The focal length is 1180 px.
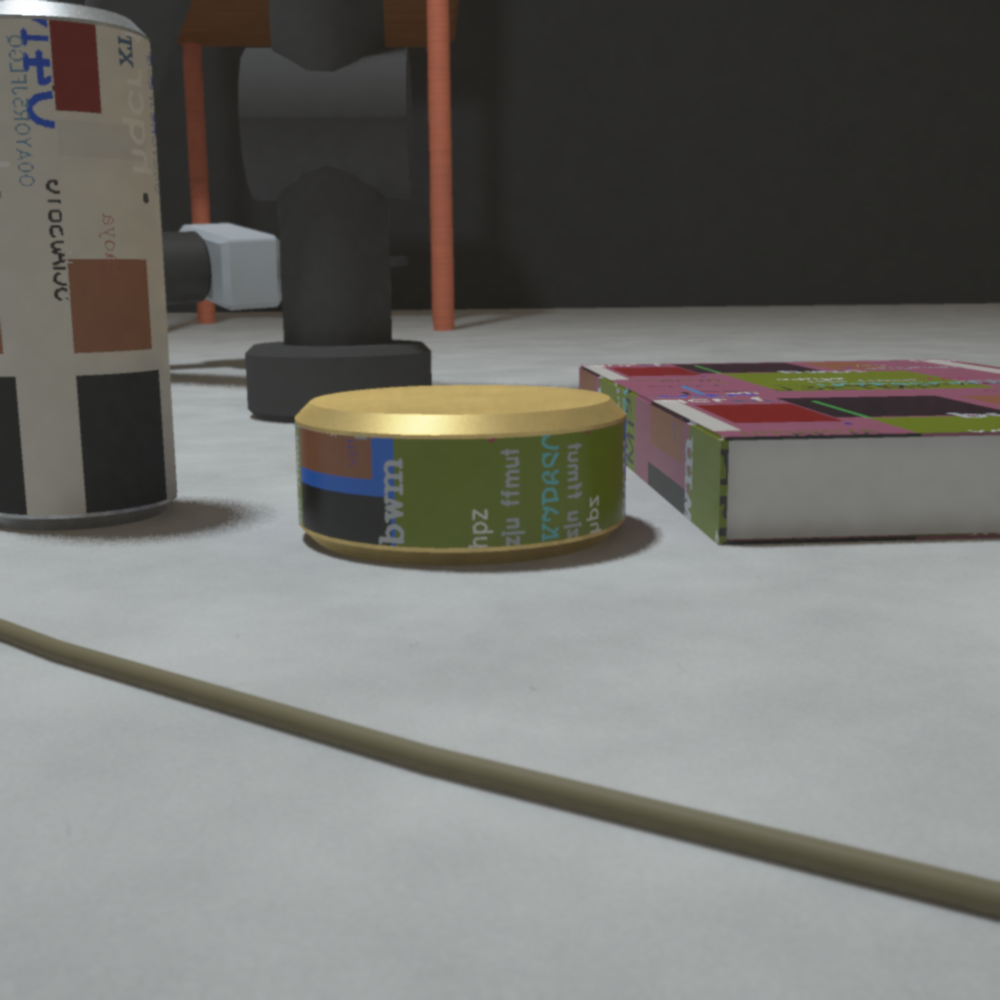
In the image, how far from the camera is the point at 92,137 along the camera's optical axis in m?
0.299

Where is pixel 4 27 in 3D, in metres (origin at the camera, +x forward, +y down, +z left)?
(0.288, -0.116, 0.121)

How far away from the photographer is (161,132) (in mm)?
2540

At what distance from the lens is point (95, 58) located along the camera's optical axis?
0.975ft

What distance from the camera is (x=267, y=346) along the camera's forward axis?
559mm

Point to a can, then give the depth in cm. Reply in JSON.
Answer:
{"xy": [461, 472], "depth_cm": 26.4}

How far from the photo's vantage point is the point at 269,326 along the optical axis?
176.1 centimetres

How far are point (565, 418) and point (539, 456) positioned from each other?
0.012 metres

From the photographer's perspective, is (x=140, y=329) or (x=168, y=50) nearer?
(x=140, y=329)

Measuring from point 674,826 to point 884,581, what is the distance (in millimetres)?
134

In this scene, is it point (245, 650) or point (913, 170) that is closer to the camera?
point (245, 650)

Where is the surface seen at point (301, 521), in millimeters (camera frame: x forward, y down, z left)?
(295, 5, 50)

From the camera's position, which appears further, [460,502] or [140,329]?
[140,329]

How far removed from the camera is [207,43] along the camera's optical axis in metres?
1.825

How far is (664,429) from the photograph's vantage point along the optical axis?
0.350 m

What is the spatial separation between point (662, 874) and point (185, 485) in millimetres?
285

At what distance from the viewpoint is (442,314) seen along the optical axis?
5.065 feet

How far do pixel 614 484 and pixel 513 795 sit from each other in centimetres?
14.6
